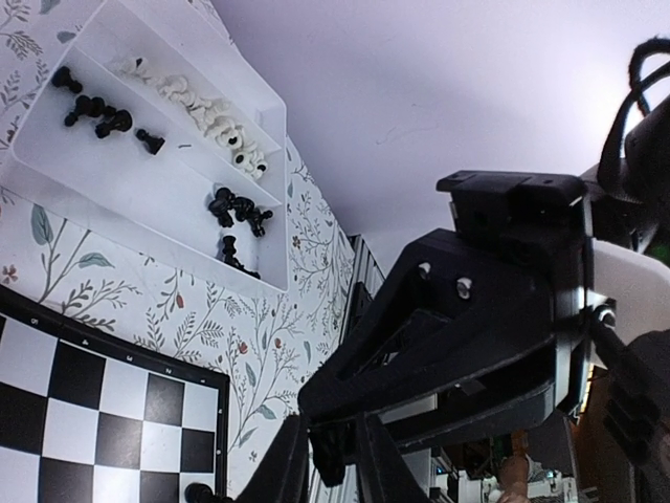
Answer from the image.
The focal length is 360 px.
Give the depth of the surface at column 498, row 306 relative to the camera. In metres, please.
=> Roughly 0.090 m.
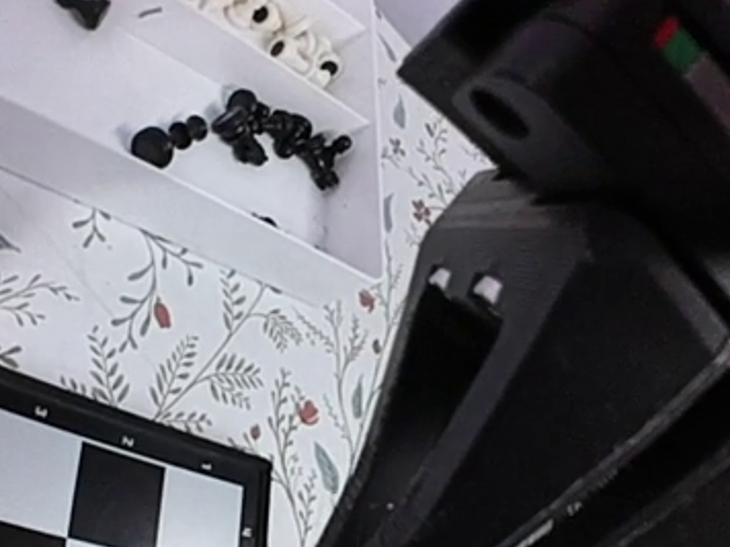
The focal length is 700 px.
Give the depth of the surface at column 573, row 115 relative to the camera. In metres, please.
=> Roughly 0.066 m.
